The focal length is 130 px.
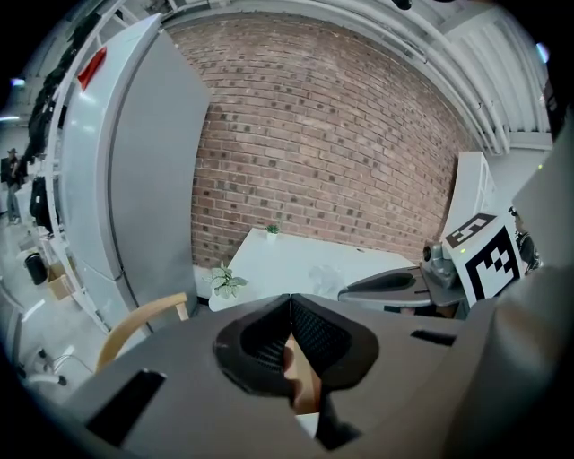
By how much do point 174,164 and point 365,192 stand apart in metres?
1.11

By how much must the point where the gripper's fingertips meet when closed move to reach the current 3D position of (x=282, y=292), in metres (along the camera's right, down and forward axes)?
(-0.027, 0.134, 0.264)

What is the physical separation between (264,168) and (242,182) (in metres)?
0.15

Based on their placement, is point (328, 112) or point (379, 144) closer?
point (328, 112)

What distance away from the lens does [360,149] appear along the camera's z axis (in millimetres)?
752

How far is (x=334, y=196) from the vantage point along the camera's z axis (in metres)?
0.83

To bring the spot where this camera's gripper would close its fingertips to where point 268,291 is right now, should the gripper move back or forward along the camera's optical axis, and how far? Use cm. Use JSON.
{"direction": "forward", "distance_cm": 25.3}

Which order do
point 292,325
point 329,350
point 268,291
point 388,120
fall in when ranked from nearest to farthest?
1. point 329,350
2. point 292,325
3. point 268,291
4. point 388,120

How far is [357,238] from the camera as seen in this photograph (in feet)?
3.07

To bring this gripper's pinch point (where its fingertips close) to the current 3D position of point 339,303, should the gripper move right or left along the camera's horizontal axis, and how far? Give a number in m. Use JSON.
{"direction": "right", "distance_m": 0.027}

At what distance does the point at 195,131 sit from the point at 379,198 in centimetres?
123.0

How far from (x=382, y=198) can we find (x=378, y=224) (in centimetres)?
19.7

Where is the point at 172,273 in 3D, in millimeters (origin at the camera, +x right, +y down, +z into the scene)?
(-656, 254, 603)

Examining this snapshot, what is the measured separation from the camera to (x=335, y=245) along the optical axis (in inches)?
35.11

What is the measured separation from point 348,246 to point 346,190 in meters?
0.39

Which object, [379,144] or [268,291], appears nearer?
[268,291]

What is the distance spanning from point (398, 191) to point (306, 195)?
2.419 ft

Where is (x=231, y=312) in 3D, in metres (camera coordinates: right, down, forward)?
(-0.035, 0.051, 0.072)

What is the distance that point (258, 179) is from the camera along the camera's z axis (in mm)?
769

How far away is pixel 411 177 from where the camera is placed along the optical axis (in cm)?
83.0

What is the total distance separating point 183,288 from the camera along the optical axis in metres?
0.72

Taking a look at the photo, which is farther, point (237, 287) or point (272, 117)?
point (272, 117)

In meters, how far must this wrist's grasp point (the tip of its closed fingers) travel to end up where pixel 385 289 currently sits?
0.10

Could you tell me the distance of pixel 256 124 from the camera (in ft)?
2.19

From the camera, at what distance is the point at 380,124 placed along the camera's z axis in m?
0.70

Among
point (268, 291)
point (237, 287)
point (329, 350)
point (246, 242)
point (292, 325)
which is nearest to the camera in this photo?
point (329, 350)

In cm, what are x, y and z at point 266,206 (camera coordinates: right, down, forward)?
(-13.9, -13.6, 82.0)
